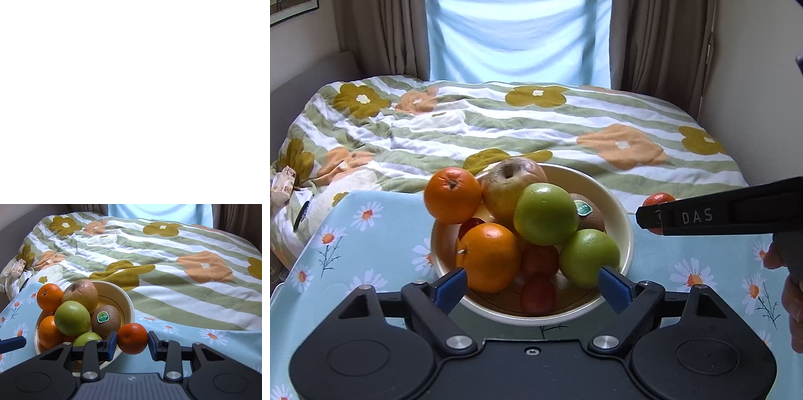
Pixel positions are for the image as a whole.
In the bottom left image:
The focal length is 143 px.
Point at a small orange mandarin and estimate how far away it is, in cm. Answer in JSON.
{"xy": [132, 337], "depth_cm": 12.8}
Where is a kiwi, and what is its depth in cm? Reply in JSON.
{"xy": [106, 321], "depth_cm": 22.0}
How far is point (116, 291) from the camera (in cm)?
27.5
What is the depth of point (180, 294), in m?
0.523
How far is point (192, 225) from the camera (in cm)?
92.5
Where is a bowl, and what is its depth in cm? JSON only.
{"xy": [128, 299], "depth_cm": 24.9}
